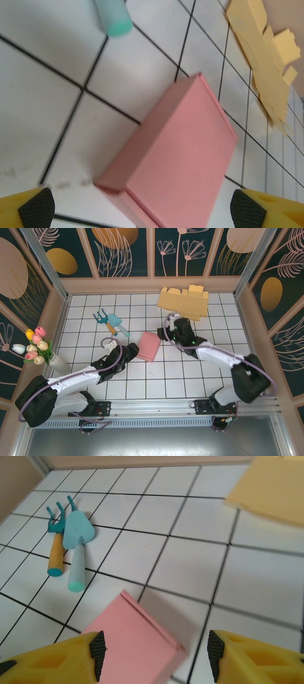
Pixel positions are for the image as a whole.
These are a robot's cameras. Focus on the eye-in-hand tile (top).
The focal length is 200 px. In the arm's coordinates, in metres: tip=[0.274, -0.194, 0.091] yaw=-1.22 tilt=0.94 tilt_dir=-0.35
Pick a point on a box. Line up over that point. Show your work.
Box: at (176, 169)
Where the gripper would land: (70, 184)
Gap right in the image ≈ 0.078 m
Gap up in the image ≈ 0.011 m
Image right, in the arm's axes = (cos(yaw), sin(yaw)) = (cos(-1.22), sin(-1.22)) = (0.344, -0.939)
Image up, in the arm's axes = (-sin(yaw), cos(yaw)) = (0.939, 0.344)
Move = gap right × image right + gap up × image up = 0.078 × (0.344, -0.939) + 0.011 × (0.939, 0.344) = (0.037, -0.069) m
Target = tip + move = (0.274, -0.194) + (0.037, -0.069) = (0.311, -0.263) m
Distance to move = √(0.037² + (-0.069)²) = 0.078 m
Already lined up (within 0.02 m)? 0.078 ≥ 0.02, so no
